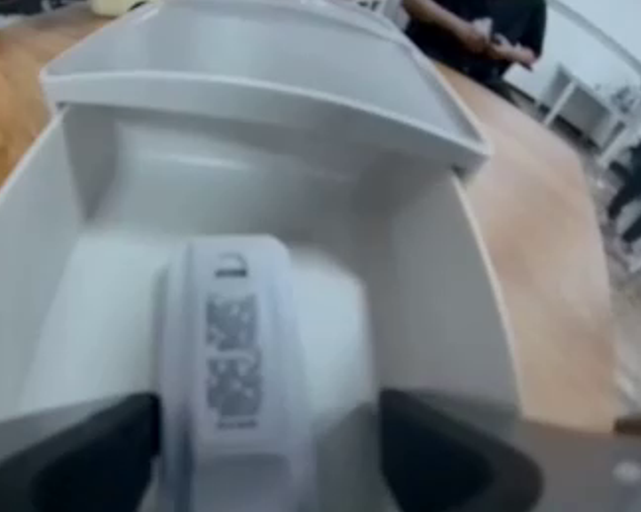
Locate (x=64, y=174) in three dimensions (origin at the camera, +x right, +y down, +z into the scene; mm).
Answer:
(-102, -33, 91)

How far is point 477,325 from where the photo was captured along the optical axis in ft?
0.315

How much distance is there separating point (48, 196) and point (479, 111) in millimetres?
505

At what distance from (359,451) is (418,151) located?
4.70 inches

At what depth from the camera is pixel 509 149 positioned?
35.3 cm

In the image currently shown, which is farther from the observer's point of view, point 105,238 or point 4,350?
point 105,238

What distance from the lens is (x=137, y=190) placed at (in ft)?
0.446

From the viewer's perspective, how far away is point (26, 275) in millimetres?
76

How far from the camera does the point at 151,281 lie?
0.117 m

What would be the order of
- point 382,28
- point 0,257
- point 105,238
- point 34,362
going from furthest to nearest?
point 382,28
point 105,238
point 34,362
point 0,257

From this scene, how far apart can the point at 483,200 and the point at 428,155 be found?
176 mm

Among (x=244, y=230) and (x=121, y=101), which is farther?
(x=244, y=230)

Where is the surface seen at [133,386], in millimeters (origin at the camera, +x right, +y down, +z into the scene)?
(-70, 51, 95)

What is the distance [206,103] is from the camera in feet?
0.295

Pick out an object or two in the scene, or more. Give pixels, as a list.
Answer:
- remote control (232, 378)

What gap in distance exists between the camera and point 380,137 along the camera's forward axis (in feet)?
0.350

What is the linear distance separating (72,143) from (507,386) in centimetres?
18.6

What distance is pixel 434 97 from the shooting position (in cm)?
15.2
